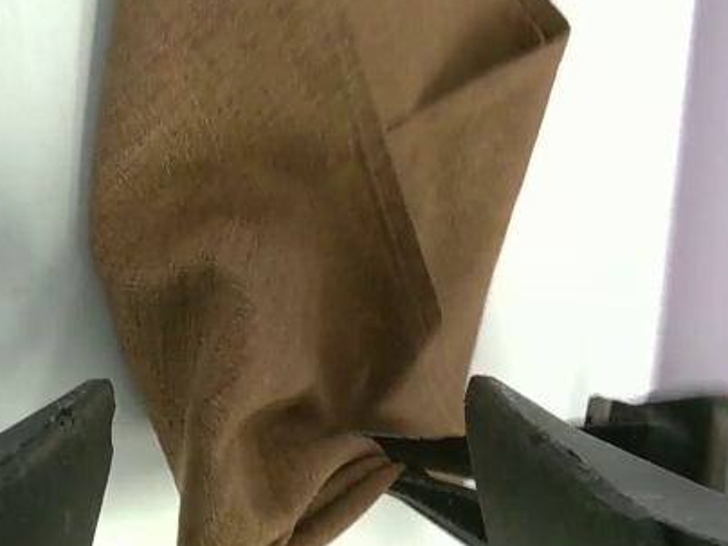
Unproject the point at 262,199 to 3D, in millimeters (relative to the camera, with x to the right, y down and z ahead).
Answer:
(-29, -21, 199)

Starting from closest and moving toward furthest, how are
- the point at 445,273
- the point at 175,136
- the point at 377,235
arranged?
the point at 175,136 < the point at 377,235 < the point at 445,273

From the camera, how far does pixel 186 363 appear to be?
17.4cm

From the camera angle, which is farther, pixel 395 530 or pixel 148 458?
pixel 395 530

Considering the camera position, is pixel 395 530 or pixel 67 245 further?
pixel 395 530

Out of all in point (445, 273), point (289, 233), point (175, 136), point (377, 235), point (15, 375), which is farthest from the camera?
point (445, 273)

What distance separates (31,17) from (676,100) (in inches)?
25.18

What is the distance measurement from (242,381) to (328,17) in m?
0.113

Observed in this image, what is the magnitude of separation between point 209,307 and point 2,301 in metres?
0.051

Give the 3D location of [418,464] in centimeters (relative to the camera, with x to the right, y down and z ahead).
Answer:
(1.8, 6.2, 22.6)

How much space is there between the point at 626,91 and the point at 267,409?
43.2 cm

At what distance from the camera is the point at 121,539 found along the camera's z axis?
0.179m

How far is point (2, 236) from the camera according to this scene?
0.144 metres

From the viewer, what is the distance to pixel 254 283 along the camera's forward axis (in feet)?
0.618

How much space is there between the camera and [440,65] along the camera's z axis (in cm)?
28.2

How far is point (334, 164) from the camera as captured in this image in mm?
224

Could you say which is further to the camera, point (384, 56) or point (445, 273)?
point (445, 273)

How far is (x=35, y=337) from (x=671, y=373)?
0.776 meters

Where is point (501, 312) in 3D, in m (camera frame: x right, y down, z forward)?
(0.074, 0.021, 0.383)

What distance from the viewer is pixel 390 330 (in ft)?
0.831

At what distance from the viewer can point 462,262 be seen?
297 mm

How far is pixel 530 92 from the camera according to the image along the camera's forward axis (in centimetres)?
32.4

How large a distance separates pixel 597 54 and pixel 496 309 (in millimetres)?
195
